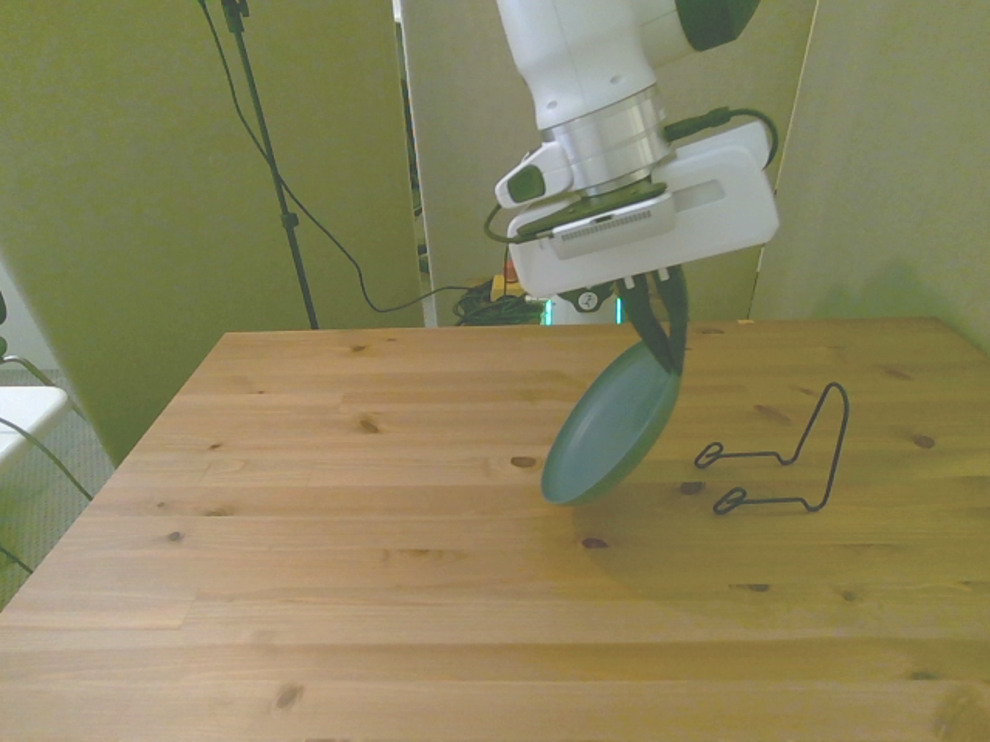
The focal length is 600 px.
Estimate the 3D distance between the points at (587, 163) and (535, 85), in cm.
6.2
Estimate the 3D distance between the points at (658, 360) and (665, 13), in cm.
25.7
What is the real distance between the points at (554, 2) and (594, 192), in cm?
12.1
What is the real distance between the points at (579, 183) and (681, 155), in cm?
7.1
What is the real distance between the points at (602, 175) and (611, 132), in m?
0.028
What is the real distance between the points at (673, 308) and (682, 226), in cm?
6.9
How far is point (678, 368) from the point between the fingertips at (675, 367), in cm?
1.3
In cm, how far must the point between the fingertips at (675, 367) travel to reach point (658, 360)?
2.0
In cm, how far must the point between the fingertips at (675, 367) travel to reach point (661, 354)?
2.3
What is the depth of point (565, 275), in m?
0.482
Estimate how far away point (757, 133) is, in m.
0.395
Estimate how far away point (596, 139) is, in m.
0.394
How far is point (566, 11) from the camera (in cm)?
36.2
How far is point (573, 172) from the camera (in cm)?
41.4
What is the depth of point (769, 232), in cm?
41.1
